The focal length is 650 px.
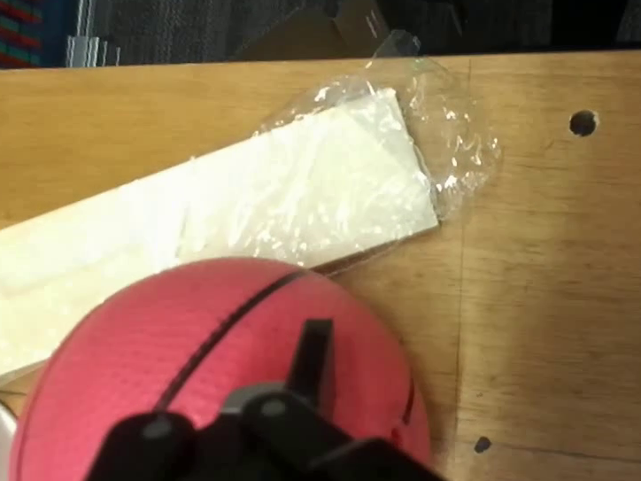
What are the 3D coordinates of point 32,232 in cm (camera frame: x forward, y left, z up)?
(25.7, 10.8, 0.3)

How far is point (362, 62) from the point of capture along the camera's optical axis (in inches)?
9.80

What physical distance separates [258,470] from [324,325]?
4.4 centimetres

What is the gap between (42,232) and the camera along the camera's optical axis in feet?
0.84

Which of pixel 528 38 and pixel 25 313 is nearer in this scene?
pixel 25 313

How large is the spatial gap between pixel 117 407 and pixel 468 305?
0.420 feet

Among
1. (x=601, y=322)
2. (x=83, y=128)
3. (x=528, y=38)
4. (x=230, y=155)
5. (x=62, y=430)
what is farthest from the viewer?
(x=528, y=38)

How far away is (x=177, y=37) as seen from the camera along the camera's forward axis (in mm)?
1298

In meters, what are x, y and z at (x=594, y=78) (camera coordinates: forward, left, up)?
(0.220, -0.096, 0.057)

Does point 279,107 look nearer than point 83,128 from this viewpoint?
Yes

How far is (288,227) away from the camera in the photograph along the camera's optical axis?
0.23 metres

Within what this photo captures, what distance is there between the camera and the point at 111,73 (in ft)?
0.93

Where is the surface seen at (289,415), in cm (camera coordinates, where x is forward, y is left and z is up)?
(11.3, 0.5, -3.1)

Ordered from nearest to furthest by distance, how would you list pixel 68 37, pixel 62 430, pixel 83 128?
pixel 62 430, pixel 83 128, pixel 68 37

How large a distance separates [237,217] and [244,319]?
0.08 metres

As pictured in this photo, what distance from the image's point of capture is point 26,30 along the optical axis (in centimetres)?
117.2

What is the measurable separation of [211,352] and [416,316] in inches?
3.96

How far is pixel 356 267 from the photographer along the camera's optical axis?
248 millimetres

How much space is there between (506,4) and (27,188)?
98.0cm

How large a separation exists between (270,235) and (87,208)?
0.07m

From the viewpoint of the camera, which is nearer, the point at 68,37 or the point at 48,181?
the point at 48,181

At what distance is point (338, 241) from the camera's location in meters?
0.23

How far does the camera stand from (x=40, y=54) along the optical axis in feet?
3.96
